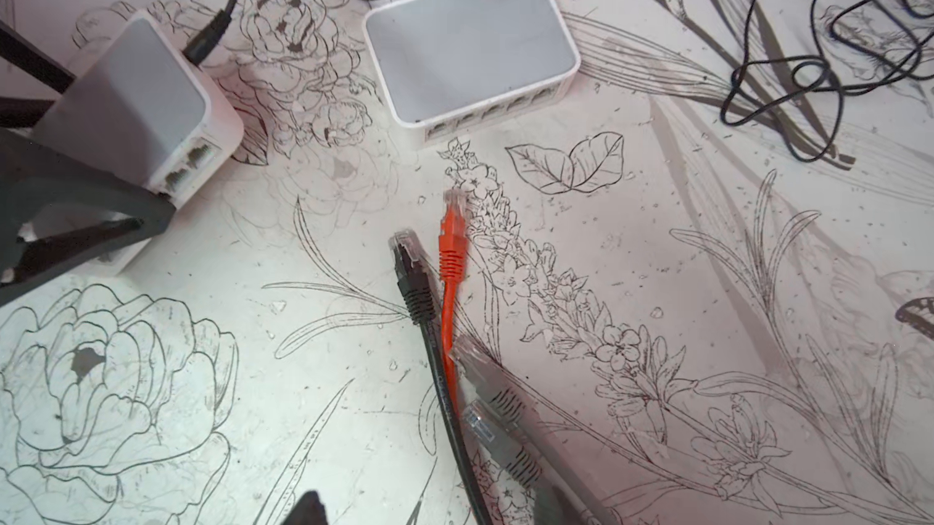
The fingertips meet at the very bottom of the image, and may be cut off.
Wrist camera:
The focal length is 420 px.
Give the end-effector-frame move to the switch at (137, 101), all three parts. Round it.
Left by 13 centimetres, up by 7 centimetres, forward by 14 centimetres
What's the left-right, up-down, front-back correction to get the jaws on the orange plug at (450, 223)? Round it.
Right by 1 centimetre, up by 2 centimetres, forward by 14 centimetres
